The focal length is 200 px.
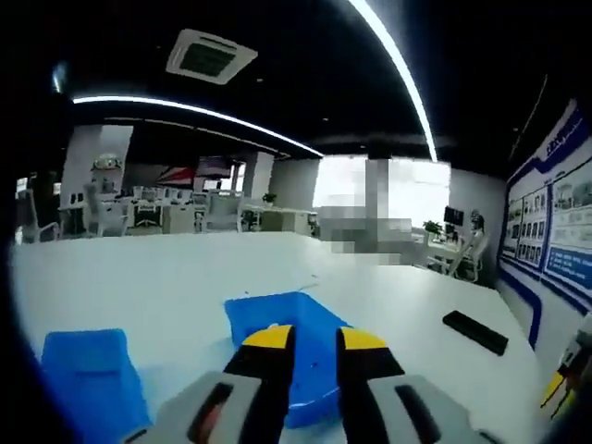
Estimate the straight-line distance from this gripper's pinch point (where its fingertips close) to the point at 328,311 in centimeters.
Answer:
13.2

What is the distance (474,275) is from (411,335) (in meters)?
2.374

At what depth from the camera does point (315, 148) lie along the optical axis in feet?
16.574

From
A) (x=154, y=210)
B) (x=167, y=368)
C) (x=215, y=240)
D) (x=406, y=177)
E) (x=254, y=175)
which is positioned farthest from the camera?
(x=254, y=175)

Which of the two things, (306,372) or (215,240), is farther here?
(215,240)

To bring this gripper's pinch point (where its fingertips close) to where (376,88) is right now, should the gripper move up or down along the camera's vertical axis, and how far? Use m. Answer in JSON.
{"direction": "up", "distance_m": 2.177}

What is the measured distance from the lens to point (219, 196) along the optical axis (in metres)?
2.049

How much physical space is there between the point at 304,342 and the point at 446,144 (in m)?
4.588

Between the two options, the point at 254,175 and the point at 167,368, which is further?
the point at 254,175

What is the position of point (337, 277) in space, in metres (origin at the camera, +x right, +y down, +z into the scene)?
(0.076, 0.103, 0.534)

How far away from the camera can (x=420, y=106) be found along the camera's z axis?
183.7 centimetres

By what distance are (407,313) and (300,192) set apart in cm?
566.2

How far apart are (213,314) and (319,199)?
5.325 metres

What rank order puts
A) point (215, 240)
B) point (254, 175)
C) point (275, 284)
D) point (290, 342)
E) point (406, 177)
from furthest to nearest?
point (254, 175) → point (406, 177) → point (215, 240) → point (275, 284) → point (290, 342)

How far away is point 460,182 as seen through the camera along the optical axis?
3.389 metres

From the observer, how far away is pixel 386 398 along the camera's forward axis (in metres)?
0.044

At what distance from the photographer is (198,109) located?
2519 mm

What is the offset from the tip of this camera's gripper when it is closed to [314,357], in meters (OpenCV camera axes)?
(0.009, 0.098, 0.091)

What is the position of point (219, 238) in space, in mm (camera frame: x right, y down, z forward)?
(-378, -8, 754)

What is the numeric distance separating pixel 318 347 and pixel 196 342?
0.538 feet

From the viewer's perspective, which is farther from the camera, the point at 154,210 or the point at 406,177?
the point at 406,177

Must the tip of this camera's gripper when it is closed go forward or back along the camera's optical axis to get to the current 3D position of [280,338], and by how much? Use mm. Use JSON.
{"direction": "back", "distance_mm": 30}

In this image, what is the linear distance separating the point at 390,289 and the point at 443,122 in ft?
11.597

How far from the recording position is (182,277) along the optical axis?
354 mm

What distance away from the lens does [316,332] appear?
0.832ft

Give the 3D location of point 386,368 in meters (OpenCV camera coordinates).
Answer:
(0.032, 0.053, 0.064)

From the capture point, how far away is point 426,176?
3869mm
